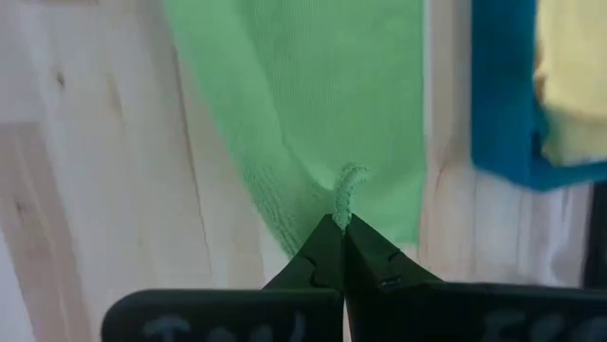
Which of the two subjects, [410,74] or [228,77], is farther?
[410,74]

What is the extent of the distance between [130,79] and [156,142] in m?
0.05

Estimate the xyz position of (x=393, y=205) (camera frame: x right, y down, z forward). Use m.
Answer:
(0.084, 0.031, 0.295)

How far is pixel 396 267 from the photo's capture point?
2.61 inches

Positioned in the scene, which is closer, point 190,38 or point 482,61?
point 190,38

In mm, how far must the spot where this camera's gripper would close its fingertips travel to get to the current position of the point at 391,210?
200

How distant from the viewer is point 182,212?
0.24 meters

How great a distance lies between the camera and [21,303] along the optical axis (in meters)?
0.22

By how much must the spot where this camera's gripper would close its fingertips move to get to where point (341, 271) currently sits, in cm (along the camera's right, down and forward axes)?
(-0.3, 0.3, -4.3)

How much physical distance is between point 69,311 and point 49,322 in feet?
0.05

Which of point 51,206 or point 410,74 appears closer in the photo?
point 51,206

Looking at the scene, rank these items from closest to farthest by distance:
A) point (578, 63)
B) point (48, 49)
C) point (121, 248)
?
point (48, 49) < point (121, 248) < point (578, 63)

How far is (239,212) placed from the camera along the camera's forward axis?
0.841ft

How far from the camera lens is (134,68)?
21.9cm

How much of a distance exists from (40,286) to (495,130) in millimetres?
390

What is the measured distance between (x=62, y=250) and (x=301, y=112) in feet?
0.69

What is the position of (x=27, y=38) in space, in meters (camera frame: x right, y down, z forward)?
(-0.181, -0.088, 0.200)

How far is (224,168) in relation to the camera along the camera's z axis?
24.7cm

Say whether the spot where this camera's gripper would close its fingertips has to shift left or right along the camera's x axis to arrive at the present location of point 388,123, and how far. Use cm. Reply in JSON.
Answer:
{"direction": "right", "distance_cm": 6.5}

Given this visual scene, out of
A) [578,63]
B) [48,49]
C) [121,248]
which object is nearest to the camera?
[48,49]

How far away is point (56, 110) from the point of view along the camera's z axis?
210 mm

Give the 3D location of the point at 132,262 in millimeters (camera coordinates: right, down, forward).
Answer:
(-136, 70, 240)

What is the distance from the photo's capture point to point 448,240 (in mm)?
322

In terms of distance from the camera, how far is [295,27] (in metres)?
0.25

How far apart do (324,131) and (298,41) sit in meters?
0.08

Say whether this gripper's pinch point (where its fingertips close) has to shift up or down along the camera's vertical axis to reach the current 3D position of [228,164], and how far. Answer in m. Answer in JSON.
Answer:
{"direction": "up", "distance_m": 0.025}

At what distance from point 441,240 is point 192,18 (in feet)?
1.00
